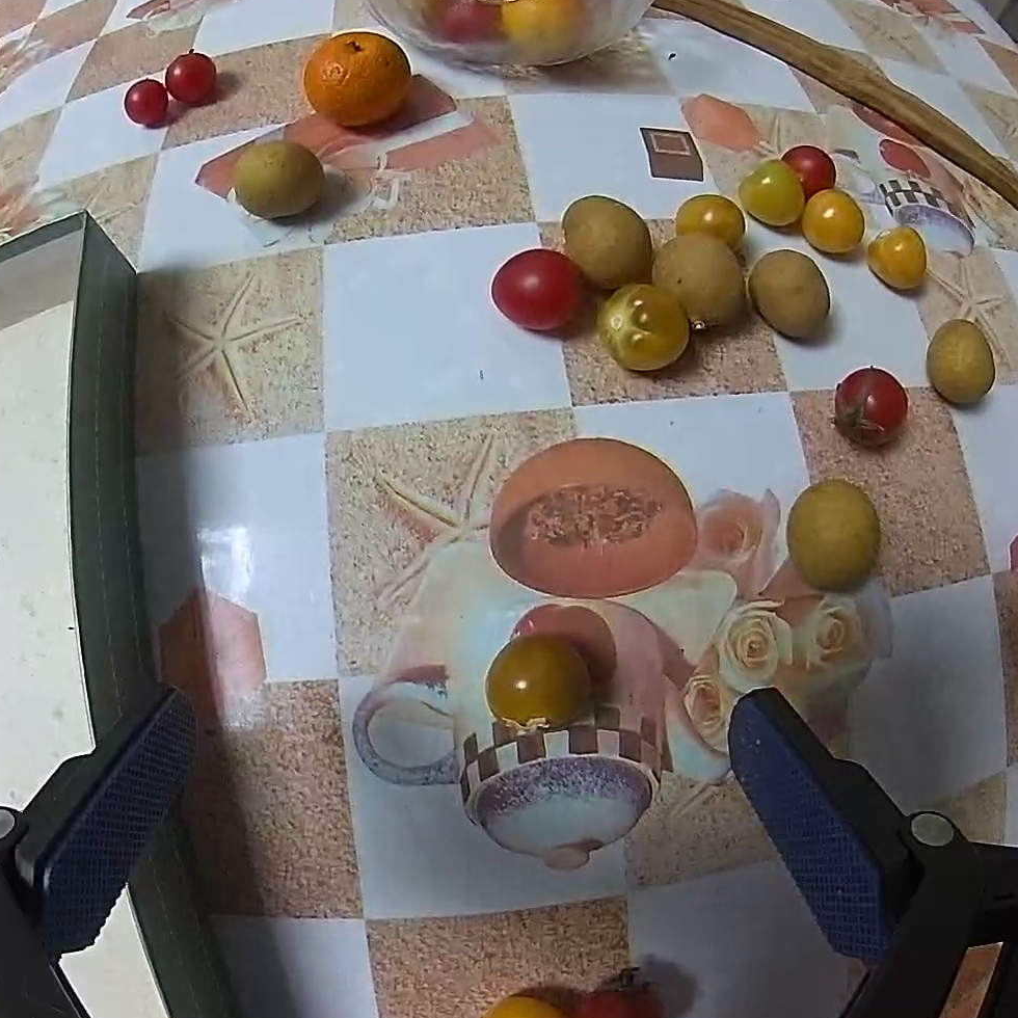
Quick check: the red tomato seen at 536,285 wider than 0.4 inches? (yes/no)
yes

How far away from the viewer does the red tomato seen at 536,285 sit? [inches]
6.2 inches

